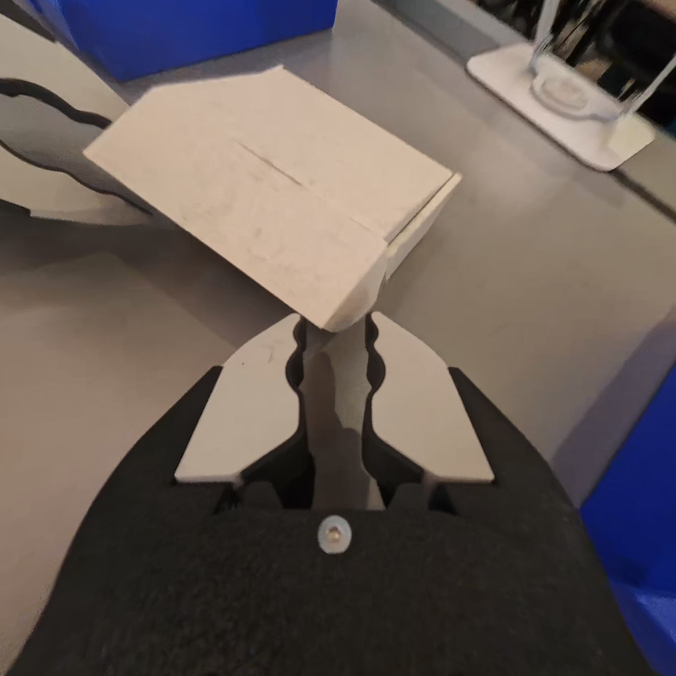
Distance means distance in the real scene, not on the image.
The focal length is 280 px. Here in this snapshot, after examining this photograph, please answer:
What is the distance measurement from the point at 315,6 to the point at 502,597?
1.600 ft

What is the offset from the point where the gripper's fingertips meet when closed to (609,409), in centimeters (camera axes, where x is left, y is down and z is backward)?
(-19.2, 6.0, -5.6)

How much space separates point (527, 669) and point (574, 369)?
0.748ft

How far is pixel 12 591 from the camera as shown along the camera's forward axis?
4.58 inches

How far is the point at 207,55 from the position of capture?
278 mm

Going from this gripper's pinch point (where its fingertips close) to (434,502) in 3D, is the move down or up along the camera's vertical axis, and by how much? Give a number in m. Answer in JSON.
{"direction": "down", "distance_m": 0.047}

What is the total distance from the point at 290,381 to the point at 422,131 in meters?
0.32

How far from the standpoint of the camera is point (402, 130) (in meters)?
0.29

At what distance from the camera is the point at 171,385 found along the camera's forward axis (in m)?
0.16

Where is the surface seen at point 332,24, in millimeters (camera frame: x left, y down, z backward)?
(7, -378, -342)

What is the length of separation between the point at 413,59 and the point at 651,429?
1.483 feet

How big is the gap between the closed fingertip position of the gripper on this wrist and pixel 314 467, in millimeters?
82

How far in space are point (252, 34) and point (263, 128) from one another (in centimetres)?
23.5

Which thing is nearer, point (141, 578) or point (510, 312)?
point (141, 578)

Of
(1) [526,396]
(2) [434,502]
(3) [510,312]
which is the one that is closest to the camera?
(2) [434,502]

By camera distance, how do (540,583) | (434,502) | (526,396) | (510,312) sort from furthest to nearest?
(510,312)
(526,396)
(434,502)
(540,583)

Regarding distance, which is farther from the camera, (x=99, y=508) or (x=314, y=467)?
(x=314, y=467)

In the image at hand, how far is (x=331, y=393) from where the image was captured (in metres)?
0.17

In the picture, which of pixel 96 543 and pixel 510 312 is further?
pixel 510 312

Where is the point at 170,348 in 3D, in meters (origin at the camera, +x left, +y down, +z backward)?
(0.098, 0.006, -0.167)

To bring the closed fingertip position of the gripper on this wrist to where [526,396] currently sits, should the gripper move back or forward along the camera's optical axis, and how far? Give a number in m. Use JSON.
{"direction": "forward", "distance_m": 0.050}

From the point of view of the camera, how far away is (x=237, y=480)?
0.202 ft

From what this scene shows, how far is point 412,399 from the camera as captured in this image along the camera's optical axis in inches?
3.20

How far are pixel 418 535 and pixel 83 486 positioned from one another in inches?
6.41

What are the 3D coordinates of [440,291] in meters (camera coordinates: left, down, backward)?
(-0.078, -0.035, -0.217)

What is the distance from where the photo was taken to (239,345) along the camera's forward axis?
0.572 ft

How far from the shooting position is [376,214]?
152 mm
